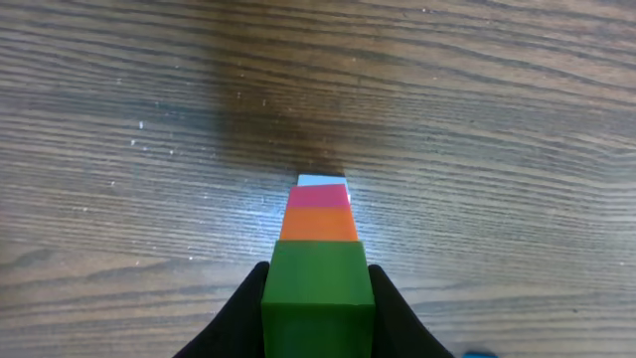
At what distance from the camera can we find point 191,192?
0.18 m

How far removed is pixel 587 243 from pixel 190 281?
0.24 meters

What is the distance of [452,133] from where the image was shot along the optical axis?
17.2 centimetres

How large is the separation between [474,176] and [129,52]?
191 mm

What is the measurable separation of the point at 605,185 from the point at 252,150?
198 millimetres

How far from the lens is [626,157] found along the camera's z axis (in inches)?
6.98

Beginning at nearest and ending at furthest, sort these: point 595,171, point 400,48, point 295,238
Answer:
1. point 295,238
2. point 400,48
3. point 595,171

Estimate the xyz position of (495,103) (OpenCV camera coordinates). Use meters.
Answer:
(0.093, -0.041, 0.168)

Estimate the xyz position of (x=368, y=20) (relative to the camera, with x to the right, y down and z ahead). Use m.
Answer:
(0.025, -0.078, 0.156)

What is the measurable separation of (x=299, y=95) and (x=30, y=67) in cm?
13.4

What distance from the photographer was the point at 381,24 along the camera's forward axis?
0.16 m

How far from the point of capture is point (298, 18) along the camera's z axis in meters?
0.15

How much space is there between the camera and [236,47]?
15.9 cm

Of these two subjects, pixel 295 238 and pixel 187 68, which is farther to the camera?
pixel 187 68

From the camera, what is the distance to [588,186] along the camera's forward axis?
0.598ft

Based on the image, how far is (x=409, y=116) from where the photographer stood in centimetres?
16.9

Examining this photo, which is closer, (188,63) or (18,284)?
(188,63)

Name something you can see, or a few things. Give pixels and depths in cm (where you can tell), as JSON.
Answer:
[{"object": "orange cube", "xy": [318, 224], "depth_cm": 11.5}, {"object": "green plastic cube", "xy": [318, 283], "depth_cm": 8.1}, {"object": "pale whitish cube", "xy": [323, 181]}]
